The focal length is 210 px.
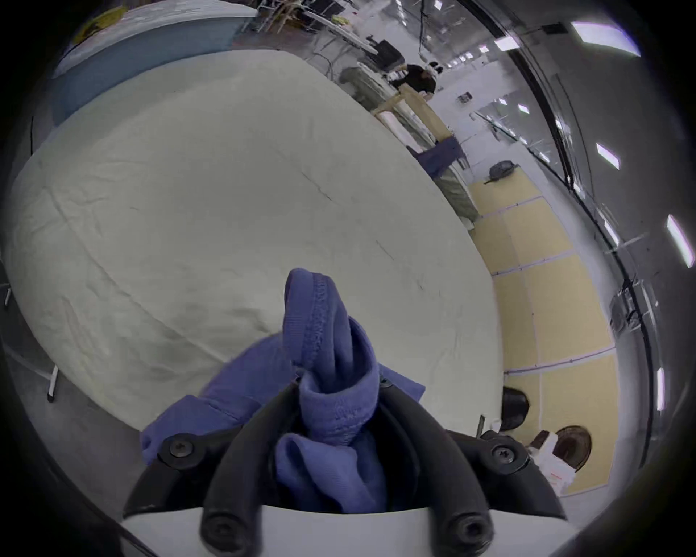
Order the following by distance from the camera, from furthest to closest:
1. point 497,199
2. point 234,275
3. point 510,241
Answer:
point 497,199
point 510,241
point 234,275

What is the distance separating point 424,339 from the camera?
18.08 inches

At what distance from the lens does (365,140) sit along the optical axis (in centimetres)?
58.4

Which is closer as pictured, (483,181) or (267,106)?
(267,106)

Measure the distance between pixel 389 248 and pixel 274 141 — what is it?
0.340m

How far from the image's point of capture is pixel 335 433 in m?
0.070

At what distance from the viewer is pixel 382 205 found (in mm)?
508

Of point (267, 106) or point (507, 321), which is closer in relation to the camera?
point (267, 106)

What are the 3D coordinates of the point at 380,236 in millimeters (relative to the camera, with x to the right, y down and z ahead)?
(72, -97, 456)

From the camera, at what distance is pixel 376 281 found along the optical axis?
0.405m

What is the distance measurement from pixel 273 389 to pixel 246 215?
22.9 cm

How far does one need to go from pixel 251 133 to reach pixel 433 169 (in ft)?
3.385

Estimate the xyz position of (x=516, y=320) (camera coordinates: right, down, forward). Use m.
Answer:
(1.409, 0.340, 1.329)

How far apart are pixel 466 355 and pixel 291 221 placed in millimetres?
686

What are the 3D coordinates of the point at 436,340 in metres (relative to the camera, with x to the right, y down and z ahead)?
(0.234, 0.161, 0.497)

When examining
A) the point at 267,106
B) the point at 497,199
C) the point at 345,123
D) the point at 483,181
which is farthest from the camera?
the point at 483,181

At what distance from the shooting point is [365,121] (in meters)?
0.662

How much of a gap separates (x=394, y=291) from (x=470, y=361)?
1.580 ft

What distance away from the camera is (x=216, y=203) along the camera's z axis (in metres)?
0.237

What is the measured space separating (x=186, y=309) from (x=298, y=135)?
0.413 meters

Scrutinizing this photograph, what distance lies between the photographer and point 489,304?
1.053 metres

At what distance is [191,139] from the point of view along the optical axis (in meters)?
0.219

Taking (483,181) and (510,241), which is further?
(483,181)
